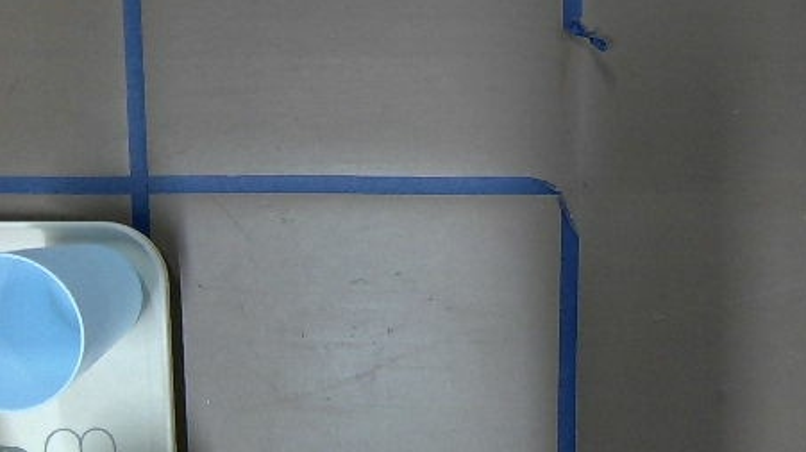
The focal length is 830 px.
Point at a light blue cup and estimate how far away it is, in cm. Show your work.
Position in the image: (31, 315)
Edge pixels: (32, 248), (49, 399)
Size in the image = √((49 - 32)² + (399 - 248)²) = 152 px
Physical size ≈ 7.5 cm
Distance = focal length × physical size / size in the image = 830 × 7.5 / 152 = 41.0 cm
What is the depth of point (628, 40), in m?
0.44
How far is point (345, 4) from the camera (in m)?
0.44
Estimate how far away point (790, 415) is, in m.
0.47
